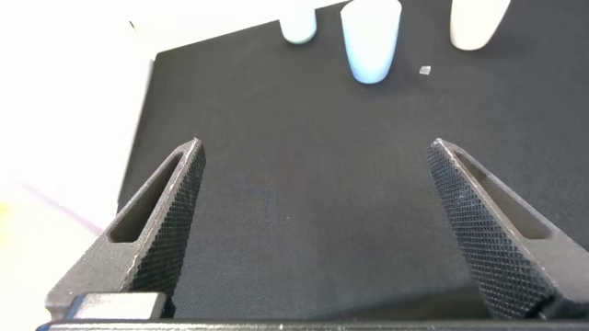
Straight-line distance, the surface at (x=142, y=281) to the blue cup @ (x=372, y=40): 40.2 cm.
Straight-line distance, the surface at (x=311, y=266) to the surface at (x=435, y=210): 14.3 cm.
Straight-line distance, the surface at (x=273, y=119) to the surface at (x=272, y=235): 19.4 cm.
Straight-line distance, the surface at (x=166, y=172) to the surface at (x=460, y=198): 9.9 cm.
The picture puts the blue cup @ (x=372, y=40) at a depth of 39.3 cm.
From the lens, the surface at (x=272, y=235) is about 33.3 cm away.
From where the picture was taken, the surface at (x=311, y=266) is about 30.3 cm away.
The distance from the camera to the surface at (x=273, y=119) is 45.6 cm.
